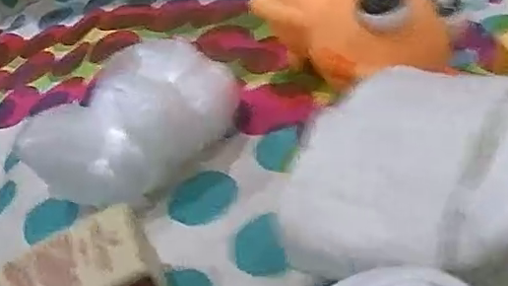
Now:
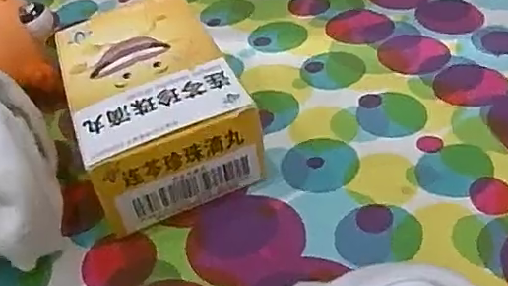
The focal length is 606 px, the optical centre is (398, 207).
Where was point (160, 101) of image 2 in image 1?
out of view
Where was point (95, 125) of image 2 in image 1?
out of view
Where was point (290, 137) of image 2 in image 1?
out of view
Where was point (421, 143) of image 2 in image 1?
out of view
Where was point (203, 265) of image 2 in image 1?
out of view
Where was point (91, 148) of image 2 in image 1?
out of view
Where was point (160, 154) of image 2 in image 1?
out of view
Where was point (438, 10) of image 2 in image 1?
out of view
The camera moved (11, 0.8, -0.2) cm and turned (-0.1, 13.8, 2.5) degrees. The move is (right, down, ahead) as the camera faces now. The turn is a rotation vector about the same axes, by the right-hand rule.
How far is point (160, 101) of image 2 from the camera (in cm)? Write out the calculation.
Same point in image 1: out of view, so can't triangulate
Depth by eye ~ 16.2 cm
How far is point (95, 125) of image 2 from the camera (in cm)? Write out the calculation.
Same point in image 1: out of view, so can't triangulate
Depth by eye ~ 15.5 cm
